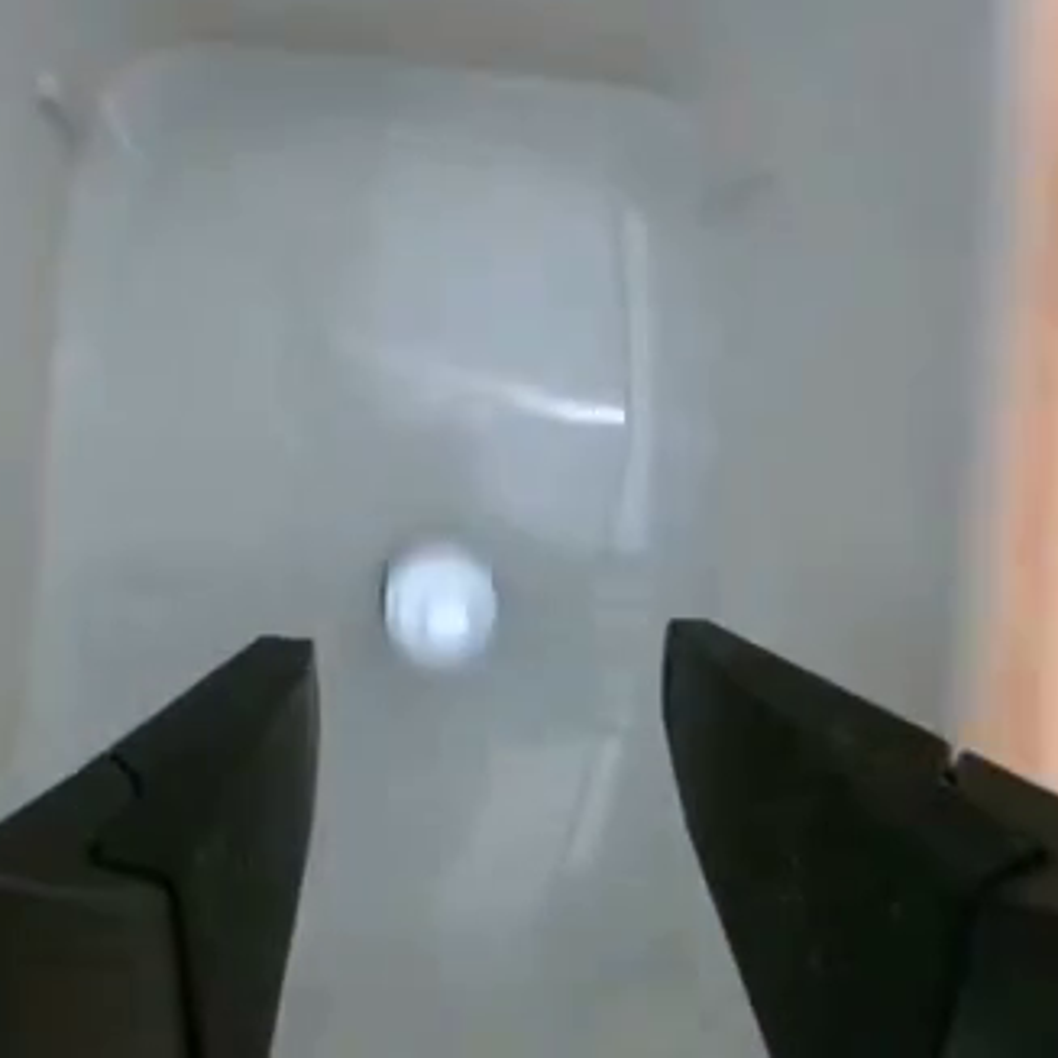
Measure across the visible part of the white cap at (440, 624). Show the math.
Real size ≈ 1.9 cm
Edge pixels: (440, 545), (440, 671)
Size in the image = 671 − 545 = 126 px
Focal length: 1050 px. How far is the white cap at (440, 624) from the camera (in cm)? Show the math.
Depth = focal length × real size ÷ size in the image = 1050 × 1.9 ÷ 126 = 15.8 cm
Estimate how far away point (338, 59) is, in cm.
19.3
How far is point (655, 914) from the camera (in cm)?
19.1
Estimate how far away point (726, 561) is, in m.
0.195
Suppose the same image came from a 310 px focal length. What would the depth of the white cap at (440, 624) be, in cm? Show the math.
Depth = focal length × real size ÷ size in the image = 310 × 1.9 ÷ 126 = 4.7 cm
